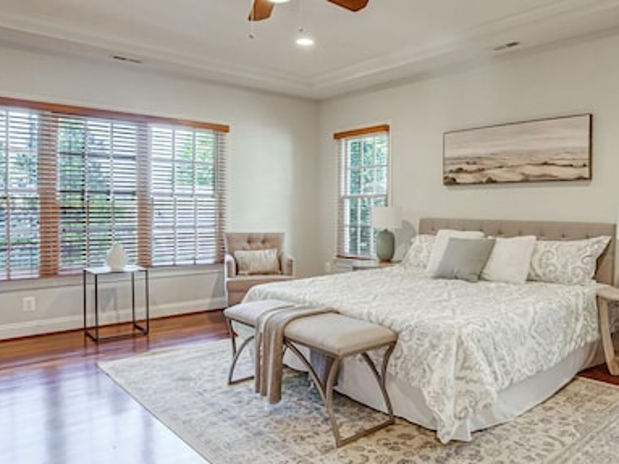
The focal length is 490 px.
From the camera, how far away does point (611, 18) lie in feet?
11.1

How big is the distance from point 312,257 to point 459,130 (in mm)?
2891

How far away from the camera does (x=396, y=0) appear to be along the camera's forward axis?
3.58m

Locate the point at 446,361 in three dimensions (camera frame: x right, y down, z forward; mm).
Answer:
(694, 647, 2394)

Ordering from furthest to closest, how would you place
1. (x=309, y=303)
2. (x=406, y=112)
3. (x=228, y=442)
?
(x=406, y=112) > (x=309, y=303) > (x=228, y=442)

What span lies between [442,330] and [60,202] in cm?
417

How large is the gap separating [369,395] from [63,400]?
6.39ft

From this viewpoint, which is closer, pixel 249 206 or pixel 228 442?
pixel 228 442

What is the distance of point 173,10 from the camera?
404 centimetres

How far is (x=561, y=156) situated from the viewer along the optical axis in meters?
3.98

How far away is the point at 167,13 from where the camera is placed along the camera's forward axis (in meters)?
4.12

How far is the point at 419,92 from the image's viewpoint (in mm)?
5329

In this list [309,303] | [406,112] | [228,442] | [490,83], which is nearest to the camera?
[228,442]

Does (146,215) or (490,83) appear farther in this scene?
(146,215)

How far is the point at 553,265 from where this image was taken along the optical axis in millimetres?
3668

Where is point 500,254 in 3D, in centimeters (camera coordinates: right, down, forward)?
(157, 19, 383)

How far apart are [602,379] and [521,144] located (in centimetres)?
214

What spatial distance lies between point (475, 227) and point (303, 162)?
2826 mm

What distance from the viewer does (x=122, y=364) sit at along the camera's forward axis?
163 inches

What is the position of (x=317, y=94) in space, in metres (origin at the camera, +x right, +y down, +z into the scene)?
(0.14, -1.79, 6.39)

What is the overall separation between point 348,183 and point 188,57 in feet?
7.95

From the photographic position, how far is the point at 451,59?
4612 mm

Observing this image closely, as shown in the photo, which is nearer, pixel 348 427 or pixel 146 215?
pixel 348 427
